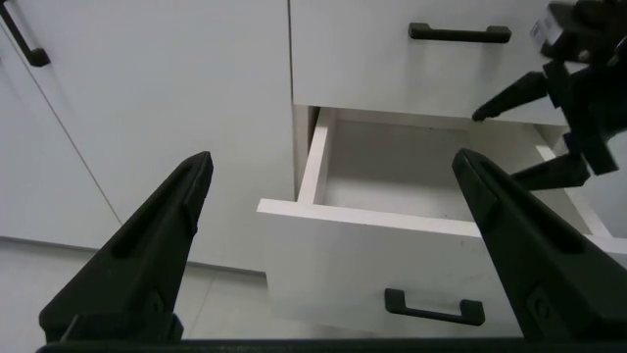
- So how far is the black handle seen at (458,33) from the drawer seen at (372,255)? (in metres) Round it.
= 0.24
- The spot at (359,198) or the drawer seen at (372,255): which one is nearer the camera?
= drawer seen at (372,255)
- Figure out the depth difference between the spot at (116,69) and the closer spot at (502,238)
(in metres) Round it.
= 0.33
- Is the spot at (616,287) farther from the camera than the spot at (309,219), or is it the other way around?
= spot at (309,219)
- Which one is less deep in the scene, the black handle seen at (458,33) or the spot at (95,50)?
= black handle seen at (458,33)
